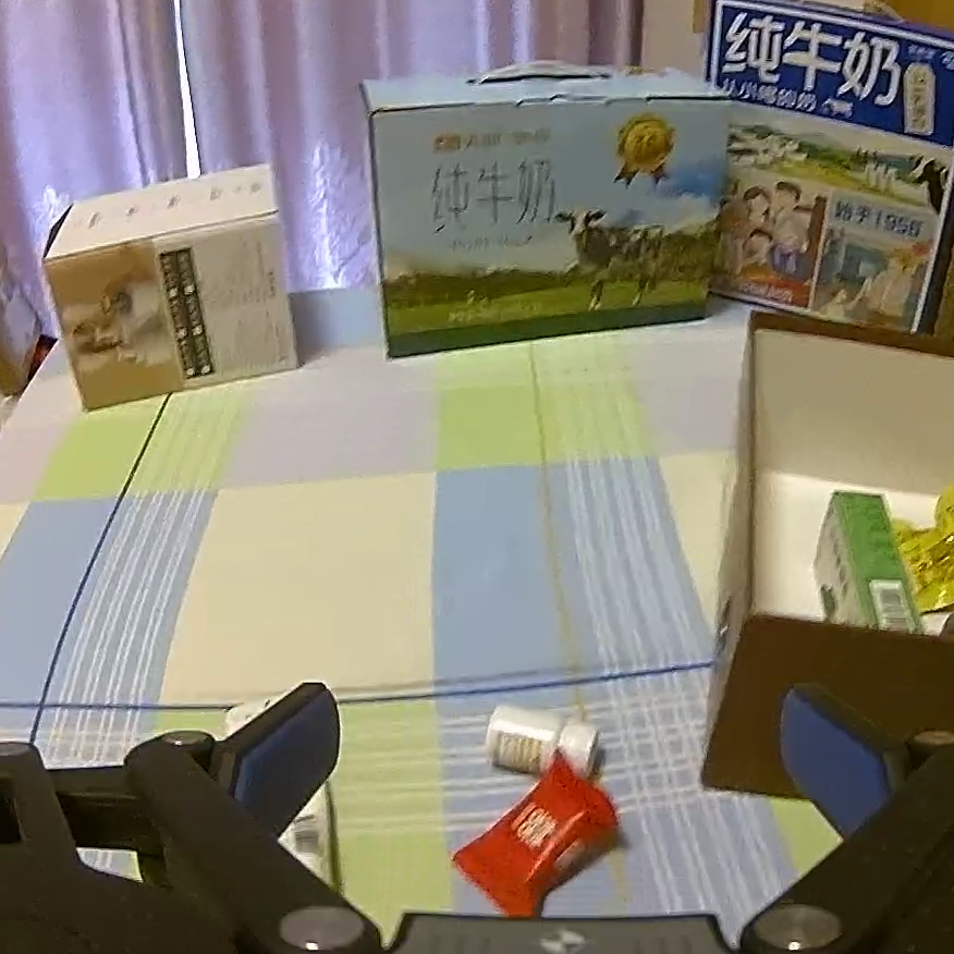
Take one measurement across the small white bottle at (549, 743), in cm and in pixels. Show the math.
Real span ≈ 5.0 cm
Opposite edges: (486, 735), (597, 750)
Span in pixels = sqrt((597 - 486)^2 + (750 - 735)^2) = 112 px
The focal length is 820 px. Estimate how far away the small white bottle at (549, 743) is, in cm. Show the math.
Distance from the camera = focal length * real span / span in pixels = 820 * 5.0 / 112 = 36.6 cm
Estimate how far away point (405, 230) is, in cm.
56.5
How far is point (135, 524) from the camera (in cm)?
47.5
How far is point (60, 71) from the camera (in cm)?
116.3
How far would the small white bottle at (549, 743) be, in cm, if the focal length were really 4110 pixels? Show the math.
Distance from the camera = focal length * real span / span in pixels = 4110 * 5.0 / 112 = 183.5 cm
